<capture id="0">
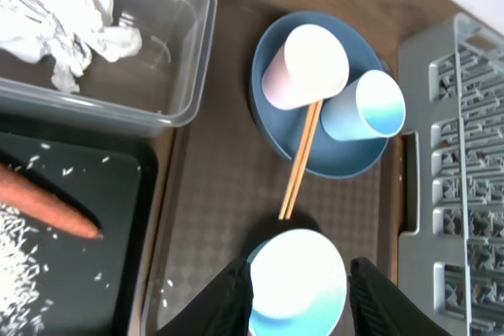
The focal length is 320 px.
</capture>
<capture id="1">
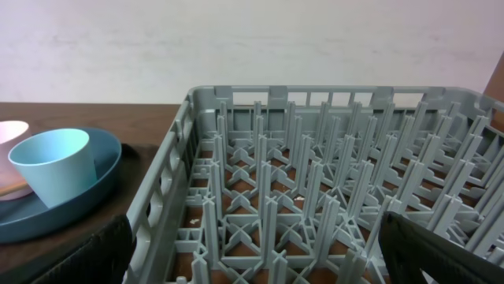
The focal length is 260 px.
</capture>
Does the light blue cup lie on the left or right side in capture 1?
left

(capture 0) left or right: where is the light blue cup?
right

